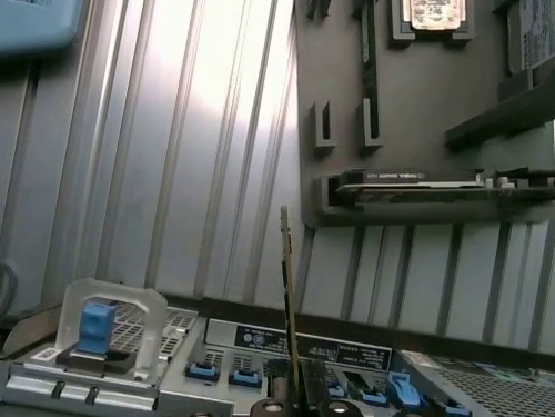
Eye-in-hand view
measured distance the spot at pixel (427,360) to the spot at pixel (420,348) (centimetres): 2.2
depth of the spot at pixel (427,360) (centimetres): 31.5
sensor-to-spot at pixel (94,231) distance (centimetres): 33.9
